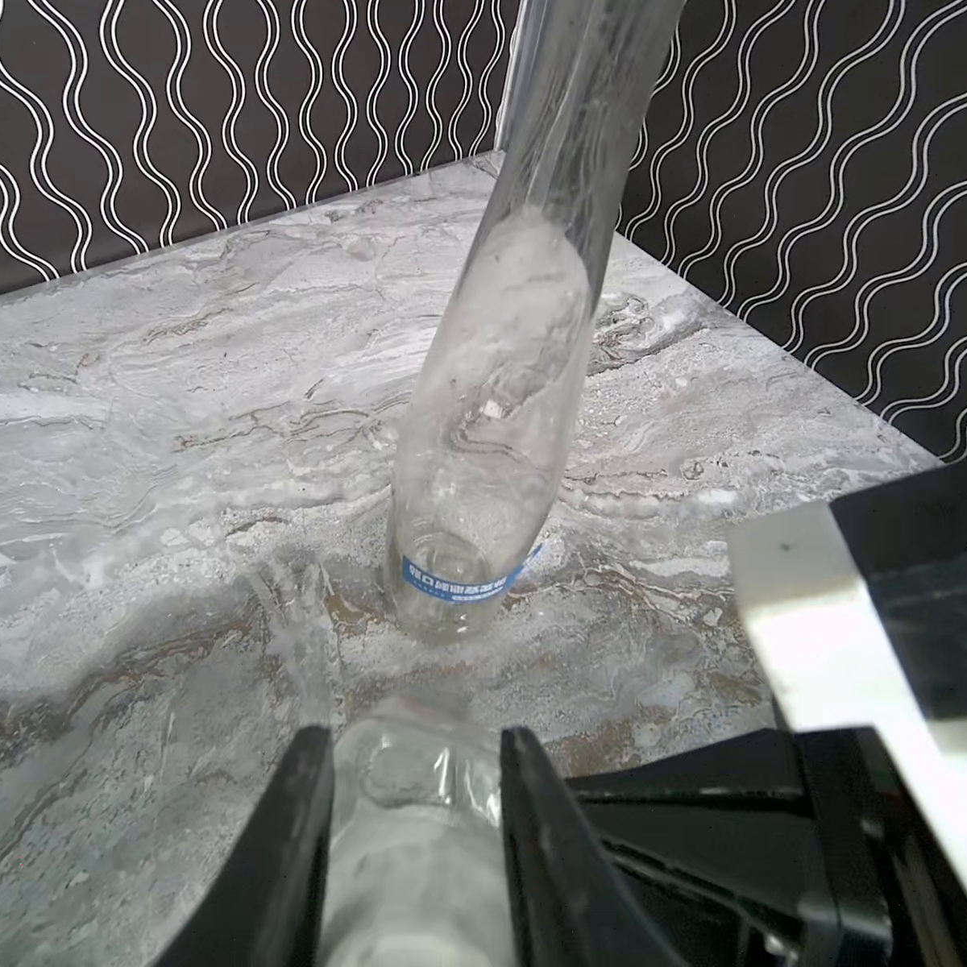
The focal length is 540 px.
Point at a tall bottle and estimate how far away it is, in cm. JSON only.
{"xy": [487, 428], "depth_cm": 19.5}
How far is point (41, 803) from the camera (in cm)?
26.0
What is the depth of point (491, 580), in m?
0.259
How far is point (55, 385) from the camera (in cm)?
40.5
